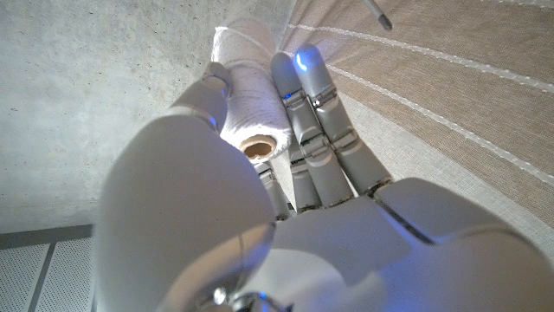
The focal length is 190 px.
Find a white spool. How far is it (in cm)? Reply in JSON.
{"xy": [256, 131], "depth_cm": 11.1}
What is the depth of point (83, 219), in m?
1.082
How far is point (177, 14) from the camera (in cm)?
75.0
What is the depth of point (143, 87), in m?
0.840
